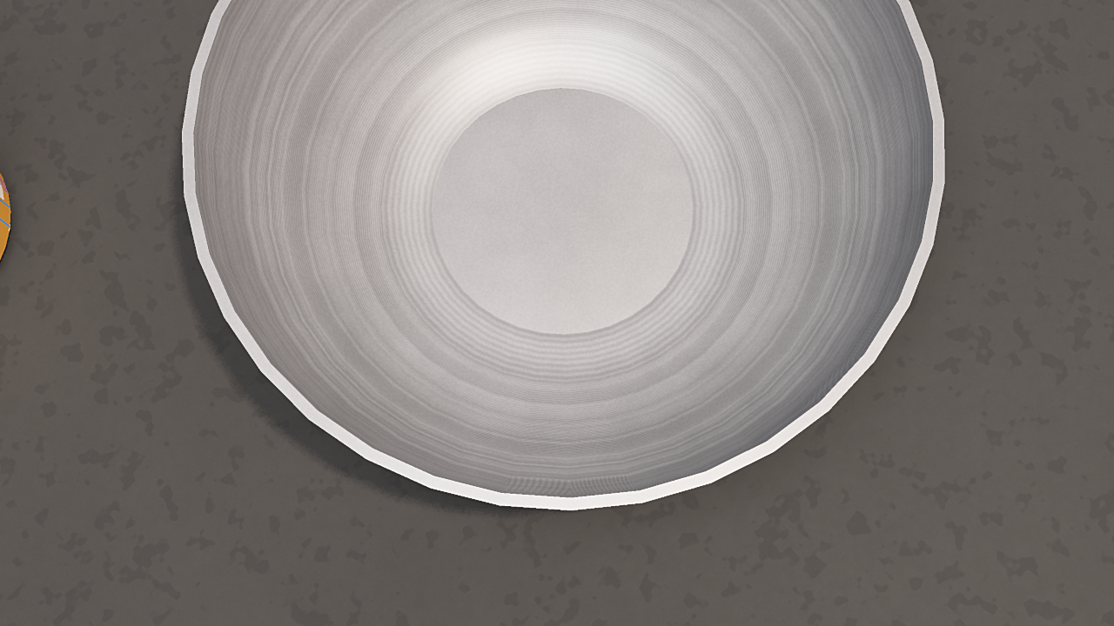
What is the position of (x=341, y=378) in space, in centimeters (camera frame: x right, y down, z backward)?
(-5.9, 1.8, -34.7)

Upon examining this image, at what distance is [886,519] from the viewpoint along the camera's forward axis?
0.374 meters

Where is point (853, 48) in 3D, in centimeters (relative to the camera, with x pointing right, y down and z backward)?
(8.4, -7.5, -36.3)

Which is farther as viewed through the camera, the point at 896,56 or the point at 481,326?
the point at 481,326

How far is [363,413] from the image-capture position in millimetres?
340

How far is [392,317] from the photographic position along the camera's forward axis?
376 millimetres

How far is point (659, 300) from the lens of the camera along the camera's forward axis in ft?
1.266

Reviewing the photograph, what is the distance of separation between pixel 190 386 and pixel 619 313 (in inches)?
5.15

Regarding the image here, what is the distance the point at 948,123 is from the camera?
1.327 ft

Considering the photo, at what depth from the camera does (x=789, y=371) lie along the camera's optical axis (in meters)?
0.348

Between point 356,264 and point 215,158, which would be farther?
point 356,264

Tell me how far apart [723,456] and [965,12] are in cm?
18.4

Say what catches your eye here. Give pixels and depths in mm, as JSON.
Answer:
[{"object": "bowl", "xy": [563, 225], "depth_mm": 392}]

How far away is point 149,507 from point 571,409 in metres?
0.127

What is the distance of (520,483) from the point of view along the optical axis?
329mm

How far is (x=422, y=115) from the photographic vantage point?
39.8 centimetres

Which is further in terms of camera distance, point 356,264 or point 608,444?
point 356,264

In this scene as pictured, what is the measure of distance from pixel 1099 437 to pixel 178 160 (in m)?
0.294
